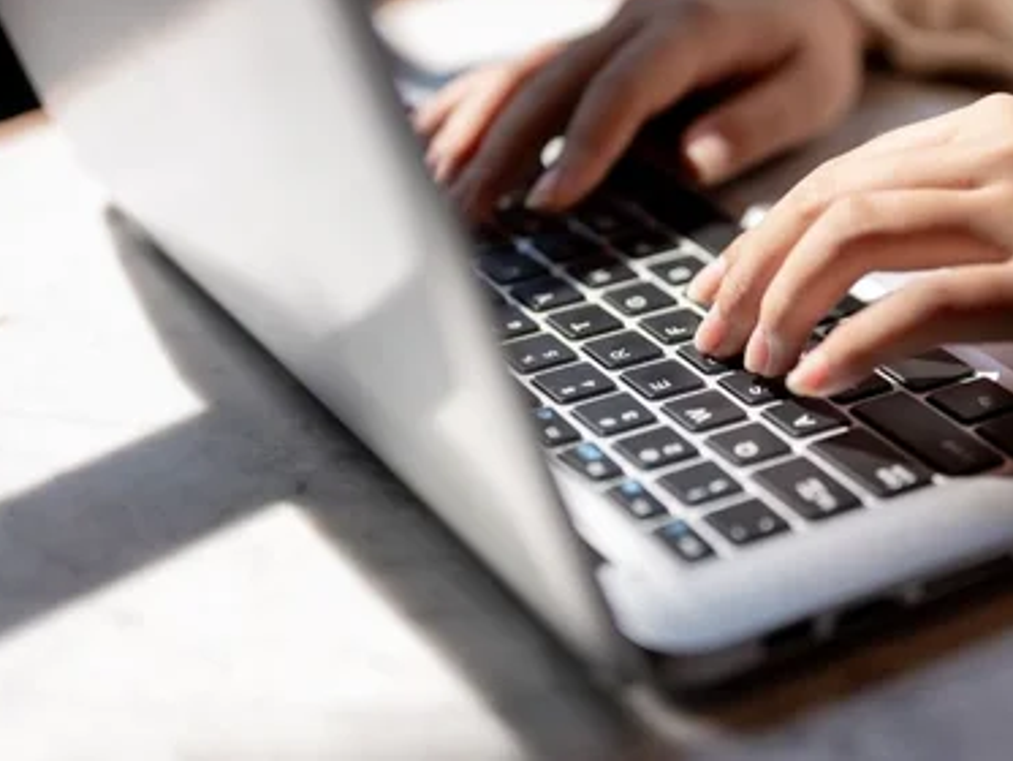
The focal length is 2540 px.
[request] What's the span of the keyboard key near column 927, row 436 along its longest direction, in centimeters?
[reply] 3.7 cm
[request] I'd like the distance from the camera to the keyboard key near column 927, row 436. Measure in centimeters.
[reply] 65.1 cm
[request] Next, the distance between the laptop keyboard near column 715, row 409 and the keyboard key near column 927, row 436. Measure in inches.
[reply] 2.3 in
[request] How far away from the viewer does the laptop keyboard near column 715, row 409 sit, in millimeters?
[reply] 668 mm
